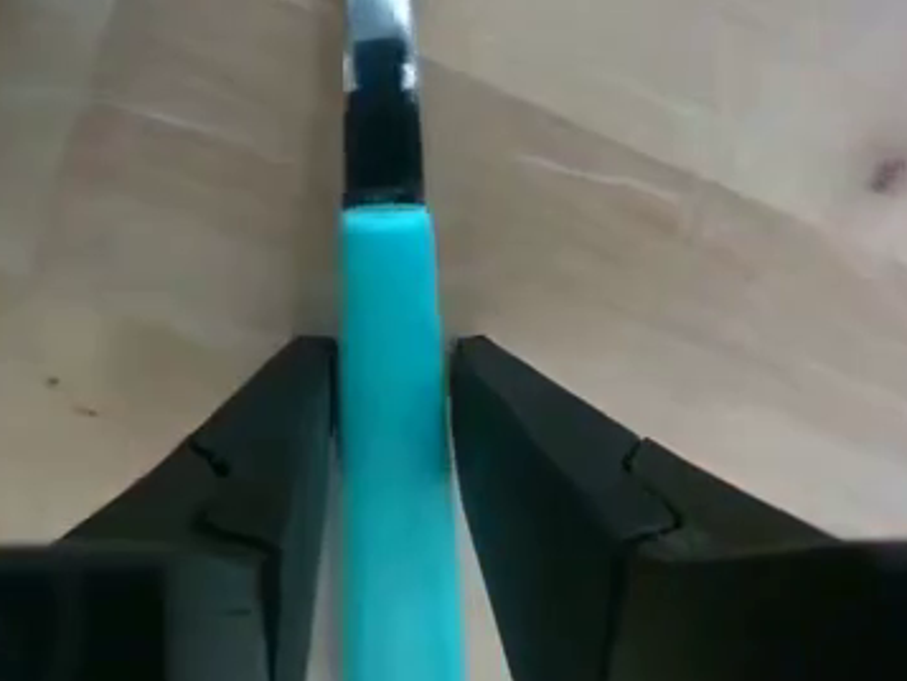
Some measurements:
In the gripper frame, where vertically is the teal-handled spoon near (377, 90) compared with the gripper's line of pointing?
3.9 cm up

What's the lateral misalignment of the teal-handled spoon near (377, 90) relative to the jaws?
0.6 cm to the left

